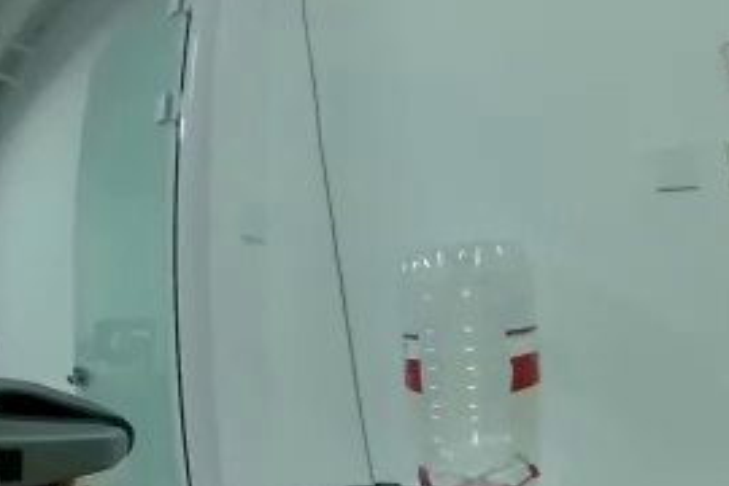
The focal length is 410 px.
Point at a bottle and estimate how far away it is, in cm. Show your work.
Position in the image: (471, 368)
Opposite edges: (403, 372), (541, 366)
Apparent size = sqrt((541 - 403)^2 + (372 - 366)^2) = 138 px
Real size: about 23.2 cm
Distance from the camera = focal length * real size / apparent size = 410 * 23.2 / 138 = 68.9 cm
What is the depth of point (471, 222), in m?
0.88
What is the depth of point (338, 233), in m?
1.02
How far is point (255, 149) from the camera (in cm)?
108.5
